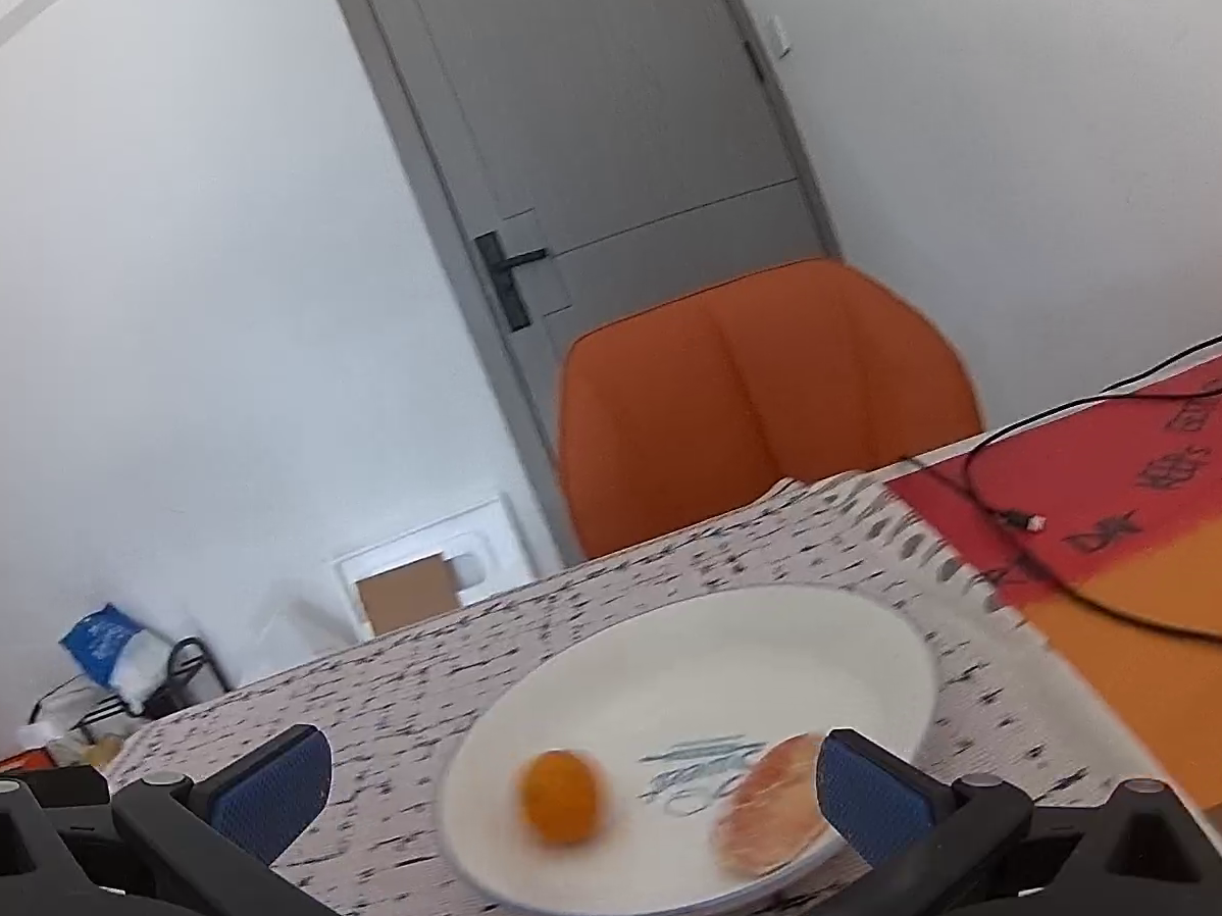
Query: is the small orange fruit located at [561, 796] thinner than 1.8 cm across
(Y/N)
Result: N.
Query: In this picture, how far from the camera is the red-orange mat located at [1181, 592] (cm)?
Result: Maybe 27.8 cm.
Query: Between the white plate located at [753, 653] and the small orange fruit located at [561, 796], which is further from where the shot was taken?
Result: My answer is the white plate.
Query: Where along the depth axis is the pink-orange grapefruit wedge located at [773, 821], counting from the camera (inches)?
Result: The depth is 9.6 in.
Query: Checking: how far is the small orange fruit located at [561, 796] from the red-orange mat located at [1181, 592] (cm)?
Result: I'd say 30.6 cm.
